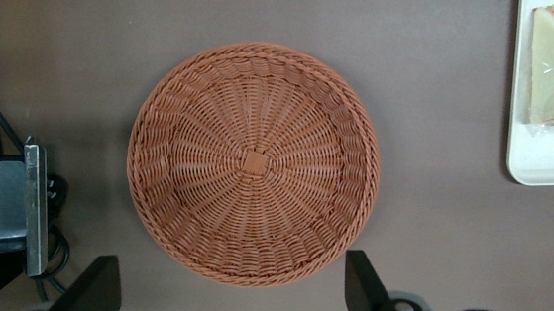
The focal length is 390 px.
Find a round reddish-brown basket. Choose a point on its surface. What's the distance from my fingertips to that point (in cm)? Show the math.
Where the fingertips would meet: at (257, 250), depth ≈ 16.3 cm
Round reddish-brown basket: at (254, 162), depth ≈ 48.2 cm
Forward = object depth − fingertip depth = 48.2 − 16.3 = 31.9 cm
Right of the fingertips ≈ -2.8 cm
Down from the fingertips ≈ -0.8 cm
Total distance = √(forward² + right² + down²) = √(31.9² + (-2.8)² + (-0.8)²) = 32.0 cm
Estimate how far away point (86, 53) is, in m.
0.479
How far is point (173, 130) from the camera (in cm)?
47.8
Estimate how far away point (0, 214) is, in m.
0.442
